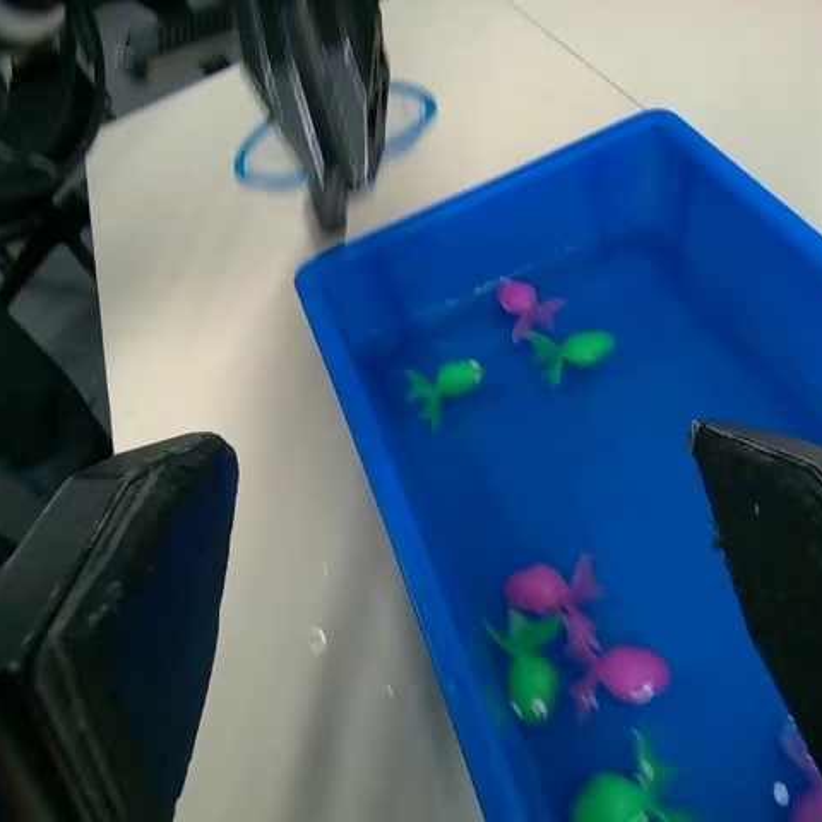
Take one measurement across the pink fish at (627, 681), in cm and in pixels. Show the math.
Physical size ≈ 3.0 cm
Edge pixels: (577, 681), (668, 681)
Apparent size = 668 − 577 = 91 px
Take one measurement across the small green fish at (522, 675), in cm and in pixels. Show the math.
Physical size ≈ 3.4 cm
Edge pixels: (521, 719), (524, 617)
Apparent size = √((524 − 521)² + (719 − 617)²) = 102 px
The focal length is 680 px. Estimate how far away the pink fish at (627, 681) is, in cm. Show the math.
Distance = focal length × physical size / apparent size = 680 × 3.0 / 91 = 22.4 cm
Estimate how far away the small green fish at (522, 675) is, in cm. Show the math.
Distance = focal length × physical size / apparent size = 680 × 3.4 / 102 = 22.7 cm
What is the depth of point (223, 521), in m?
0.088
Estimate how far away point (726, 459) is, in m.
0.090
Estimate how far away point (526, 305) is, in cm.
33.6
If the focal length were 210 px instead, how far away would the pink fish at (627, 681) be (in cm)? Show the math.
Distance = focal length × physical size / apparent size = 210 × 3.0 / 91 = 6.9 cm
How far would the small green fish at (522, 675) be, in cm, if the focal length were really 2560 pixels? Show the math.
Distance = focal length × physical size / apparent size = 2560 × 3.4 / 102 = 85.3 cm
